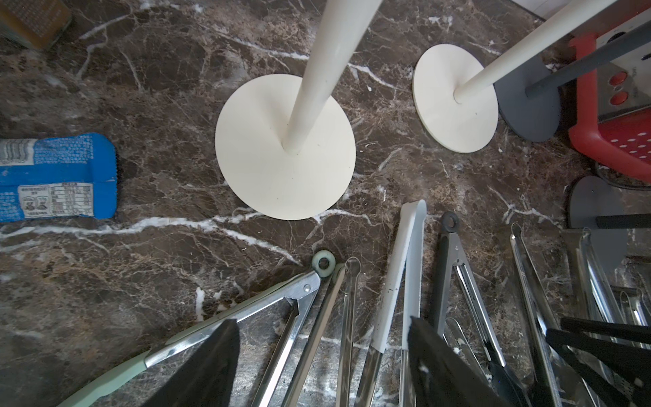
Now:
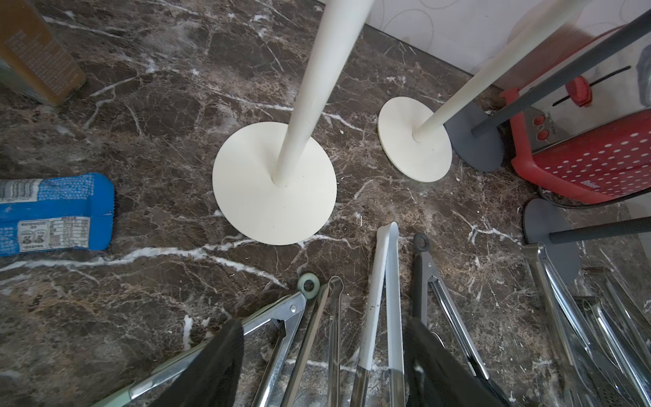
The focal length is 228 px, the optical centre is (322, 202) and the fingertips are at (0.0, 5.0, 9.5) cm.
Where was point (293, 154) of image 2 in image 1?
[308, 117]
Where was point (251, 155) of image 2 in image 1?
[258, 114]
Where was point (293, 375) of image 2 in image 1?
[305, 350]
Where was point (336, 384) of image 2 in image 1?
[348, 359]
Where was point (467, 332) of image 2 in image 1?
[487, 317]
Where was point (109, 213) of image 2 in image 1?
[112, 179]
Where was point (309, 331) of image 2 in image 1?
[324, 309]
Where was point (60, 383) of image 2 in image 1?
[81, 345]
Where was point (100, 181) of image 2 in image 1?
[100, 143]
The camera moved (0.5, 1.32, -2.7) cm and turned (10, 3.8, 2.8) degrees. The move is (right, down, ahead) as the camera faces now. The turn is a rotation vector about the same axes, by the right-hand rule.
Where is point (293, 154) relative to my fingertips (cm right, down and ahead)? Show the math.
In image 1: (308, 117)
Lens distortion: small
Without the rotation = (308, 117) rotated by (-10, -3.8, -2.8) degrees = (291, 161)
Shift in y = 161 - 154 = 7 px, too small to triangulate
Depth ~ 19.9 cm
Right of the camera ~ -2.5 cm
Down from the camera ~ -4.0 cm
Offset = (right, down, depth) - fingertips = (-2.5, -4.0, 19.9) - (0.0, 5.0, 9.5) = (-2.5, -9.0, 10.4) cm
Would closing now pinch that exact spot? no
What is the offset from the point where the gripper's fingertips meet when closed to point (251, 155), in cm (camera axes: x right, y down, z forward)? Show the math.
In image 1: (258, 114)
Lens distortion: small
Without the rotation = (258, 114) rotated by (-10, -3.8, -2.8) degrees = (242, 159)
Shift in x = 242 - 251 = -9 px, too small to triangulate
Depth ~ 25.5 cm
Right of the camera ~ -8.0 cm
Down from the camera ~ -5.0 cm
Offset = (right, down, depth) - fingertips = (-8.0, -5.0, 25.5) - (0.0, 5.0, 9.5) = (-8.0, -10.0, 16.0) cm
Would closing now pinch that exact spot? no
